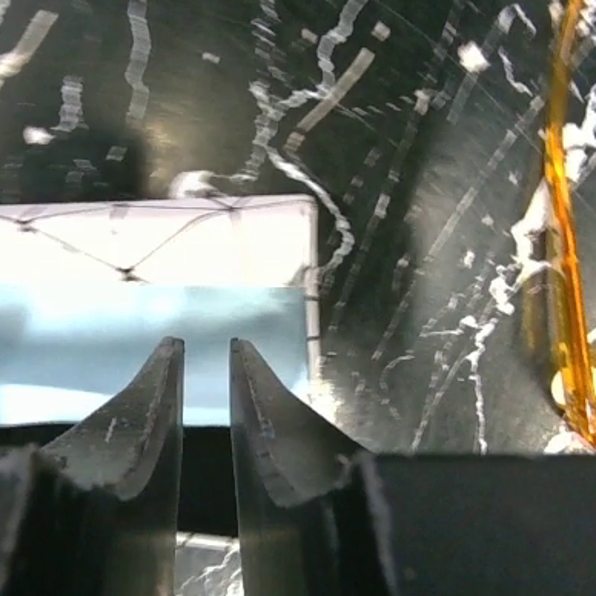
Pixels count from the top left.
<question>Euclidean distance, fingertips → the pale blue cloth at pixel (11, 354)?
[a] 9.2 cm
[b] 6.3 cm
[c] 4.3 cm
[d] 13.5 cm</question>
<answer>a</answer>
